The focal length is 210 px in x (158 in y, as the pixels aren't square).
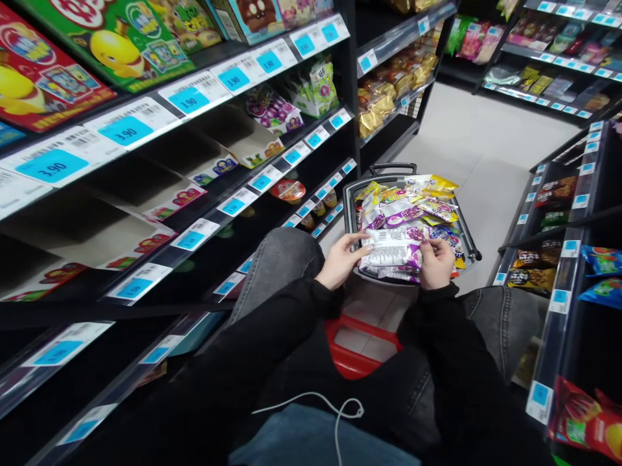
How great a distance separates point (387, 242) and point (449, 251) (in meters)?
0.11

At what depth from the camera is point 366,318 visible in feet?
2.78

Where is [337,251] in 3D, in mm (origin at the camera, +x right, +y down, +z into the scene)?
(45, 42, 353)

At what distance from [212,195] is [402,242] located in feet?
1.33

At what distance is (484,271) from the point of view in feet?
2.66

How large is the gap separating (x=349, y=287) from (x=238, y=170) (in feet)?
2.37

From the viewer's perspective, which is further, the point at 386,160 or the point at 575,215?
the point at 386,160

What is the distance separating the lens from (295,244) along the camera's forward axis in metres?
0.44

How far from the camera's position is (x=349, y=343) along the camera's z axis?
0.80 m

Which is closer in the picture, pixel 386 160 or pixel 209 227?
pixel 209 227

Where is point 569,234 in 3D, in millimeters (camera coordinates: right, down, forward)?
(806, 8, 447)

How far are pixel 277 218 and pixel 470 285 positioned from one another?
858mm

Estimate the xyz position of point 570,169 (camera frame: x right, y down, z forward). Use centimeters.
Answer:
(143.1, -48.4, 78.3)

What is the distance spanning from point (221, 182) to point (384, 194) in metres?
0.44

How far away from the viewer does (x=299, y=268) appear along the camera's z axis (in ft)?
1.35

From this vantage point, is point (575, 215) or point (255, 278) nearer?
point (255, 278)

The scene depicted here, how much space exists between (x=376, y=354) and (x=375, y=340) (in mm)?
59

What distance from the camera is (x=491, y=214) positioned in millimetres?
945

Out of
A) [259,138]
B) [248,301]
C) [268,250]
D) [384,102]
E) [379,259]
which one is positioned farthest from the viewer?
[384,102]

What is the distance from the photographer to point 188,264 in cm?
70.7

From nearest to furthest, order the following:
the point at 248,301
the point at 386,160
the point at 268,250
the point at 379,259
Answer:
1. the point at 379,259
2. the point at 248,301
3. the point at 268,250
4. the point at 386,160

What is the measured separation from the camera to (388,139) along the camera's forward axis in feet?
4.20

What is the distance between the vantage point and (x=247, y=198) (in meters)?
0.52
